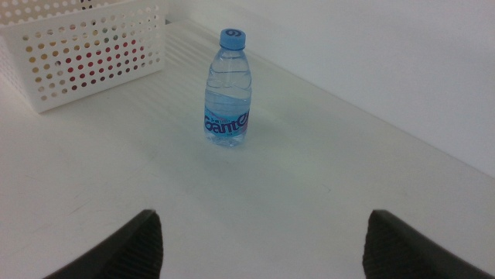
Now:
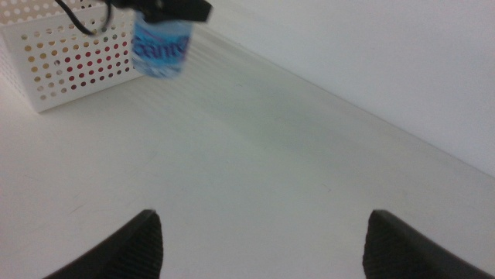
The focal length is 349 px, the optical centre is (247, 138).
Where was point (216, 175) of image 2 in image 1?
[211, 173]
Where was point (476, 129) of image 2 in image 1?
[475, 129]
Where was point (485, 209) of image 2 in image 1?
[485, 210]
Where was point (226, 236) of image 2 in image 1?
[222, 236]
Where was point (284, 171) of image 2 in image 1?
[281, 170]
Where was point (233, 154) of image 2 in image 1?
[230, 152]
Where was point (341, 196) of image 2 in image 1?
[340, 195]
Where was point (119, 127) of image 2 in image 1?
[112, 124]
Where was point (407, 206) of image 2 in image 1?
[408, 206]
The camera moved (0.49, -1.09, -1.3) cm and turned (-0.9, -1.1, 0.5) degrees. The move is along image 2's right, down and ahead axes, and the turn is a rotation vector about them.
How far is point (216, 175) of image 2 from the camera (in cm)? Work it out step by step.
In image 1: (211, 173)
Lens distortion: small
Corrected for the turn = (211, 173) rotated by (0.9, 1.1, -0.5) degrees = (218, 168)
Disparity in y = 168 - 175 = -7 px, too small to triangulate
Estimated depth ≈ 49.1 cm
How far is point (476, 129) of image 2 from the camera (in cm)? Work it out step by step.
In image 1: (475, 129)
Lens distortion: small
Corrected for the turn = (475, 129) rotated by (0.9, 1.1, -0.5) degrees = (485, 121)
Disparity in x = 485 - 476 = 9 px, too small to triangulate
Estimated depth ≈ 52.8 cm
